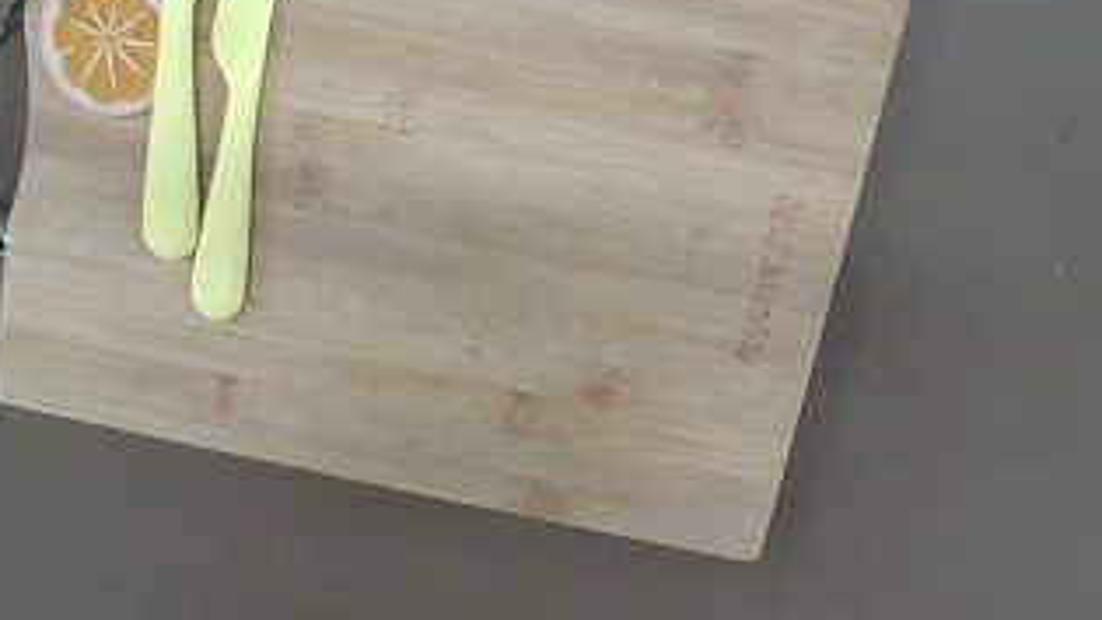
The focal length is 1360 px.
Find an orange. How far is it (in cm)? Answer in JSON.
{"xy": [92, 33], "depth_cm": 52.0}
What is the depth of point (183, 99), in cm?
52.2
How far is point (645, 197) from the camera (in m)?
0.53
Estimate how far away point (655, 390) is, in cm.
54.8
